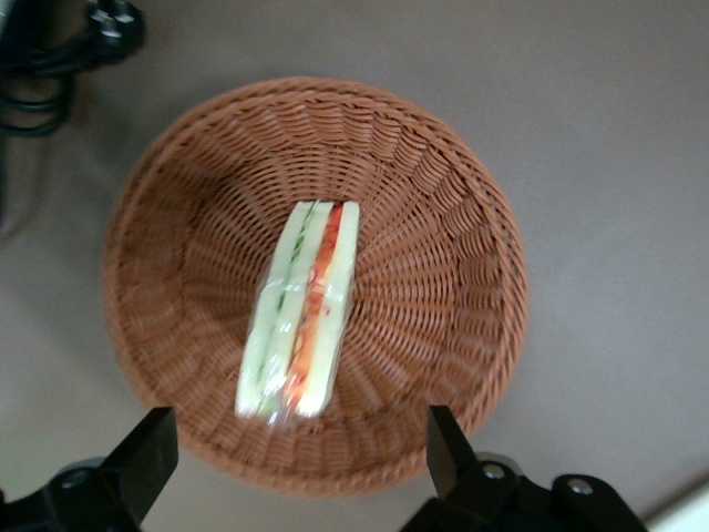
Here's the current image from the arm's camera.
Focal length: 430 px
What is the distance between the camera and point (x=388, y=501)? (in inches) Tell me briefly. 14.7 inches from the camera.
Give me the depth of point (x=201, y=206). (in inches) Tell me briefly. Around 12.8 inches.
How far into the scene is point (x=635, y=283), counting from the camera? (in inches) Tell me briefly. Approximately 12.8 inches.
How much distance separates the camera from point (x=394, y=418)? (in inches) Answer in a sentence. It's 13.2 inches away.
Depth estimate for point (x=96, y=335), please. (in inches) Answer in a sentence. That's 14.3 inches.
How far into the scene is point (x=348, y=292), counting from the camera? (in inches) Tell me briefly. Around 10.8 inches.
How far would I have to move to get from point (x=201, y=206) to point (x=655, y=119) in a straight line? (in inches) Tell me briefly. Approximately 13.3 inches.
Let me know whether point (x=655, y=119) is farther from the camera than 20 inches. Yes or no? No
